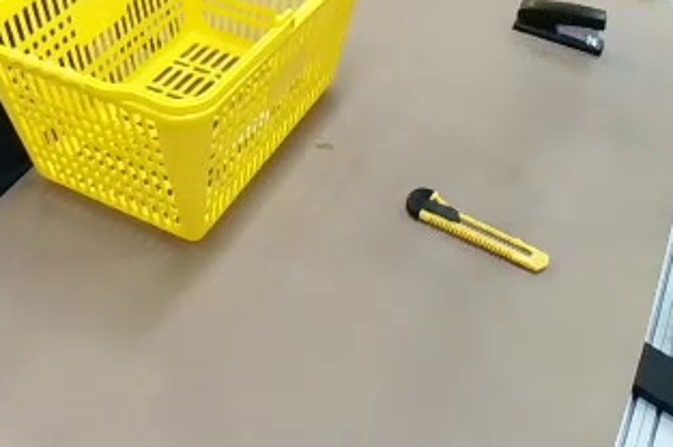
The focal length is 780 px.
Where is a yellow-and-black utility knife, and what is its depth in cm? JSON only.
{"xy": [428, 207], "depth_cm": 72.1}
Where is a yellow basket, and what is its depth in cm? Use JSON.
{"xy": [155, 52], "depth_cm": 82.0}
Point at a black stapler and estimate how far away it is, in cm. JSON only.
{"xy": [568, 24], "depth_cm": 94.4}
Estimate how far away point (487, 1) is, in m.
0.995
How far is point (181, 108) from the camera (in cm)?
50.9
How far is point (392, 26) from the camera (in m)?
0.928
